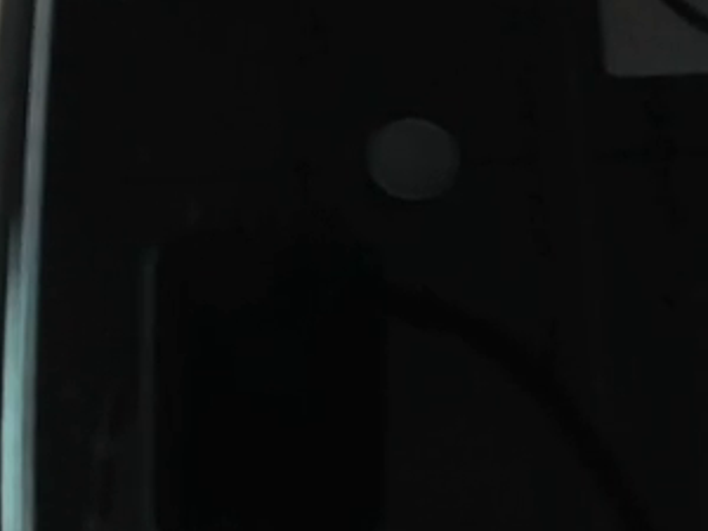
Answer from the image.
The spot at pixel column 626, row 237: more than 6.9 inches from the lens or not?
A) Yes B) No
B)
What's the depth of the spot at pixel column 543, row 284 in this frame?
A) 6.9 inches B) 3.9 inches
B)
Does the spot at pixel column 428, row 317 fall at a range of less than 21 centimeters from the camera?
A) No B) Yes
B)
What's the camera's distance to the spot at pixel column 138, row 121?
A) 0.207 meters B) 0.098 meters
B)
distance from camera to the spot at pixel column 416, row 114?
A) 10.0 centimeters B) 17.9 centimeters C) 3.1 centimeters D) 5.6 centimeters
A)
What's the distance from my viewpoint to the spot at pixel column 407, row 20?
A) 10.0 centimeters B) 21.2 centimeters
A)
